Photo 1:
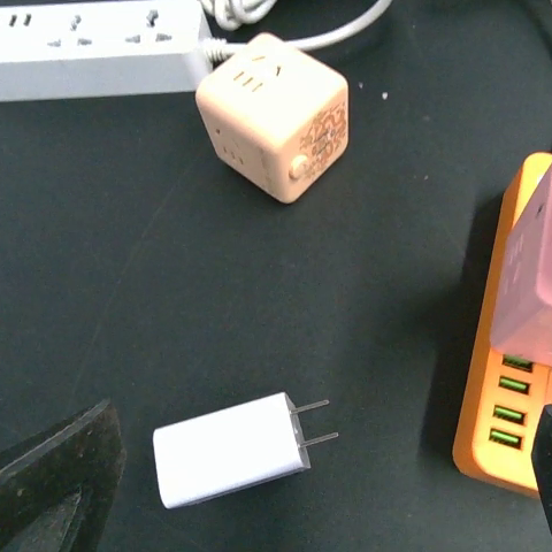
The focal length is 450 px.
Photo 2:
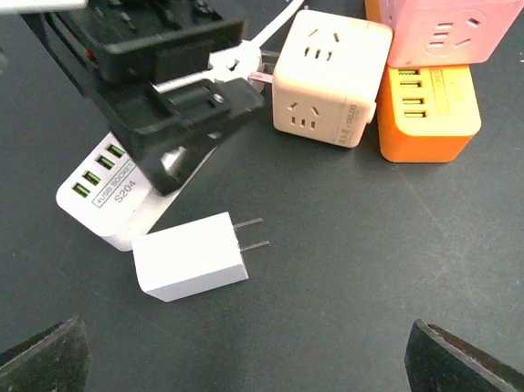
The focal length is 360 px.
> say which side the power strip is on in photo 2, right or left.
left
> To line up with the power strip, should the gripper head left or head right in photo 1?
right
